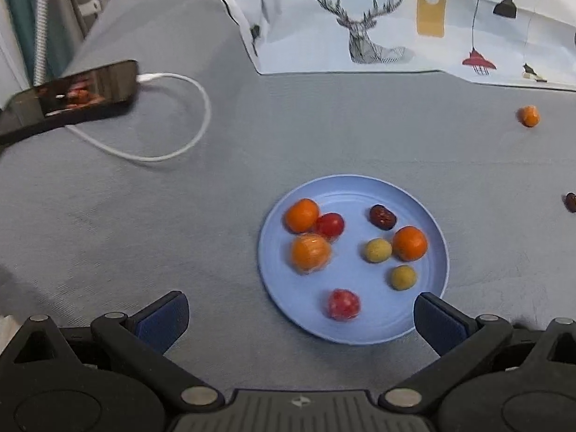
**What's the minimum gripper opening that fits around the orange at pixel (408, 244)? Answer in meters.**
0.037

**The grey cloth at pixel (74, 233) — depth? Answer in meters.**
0.216

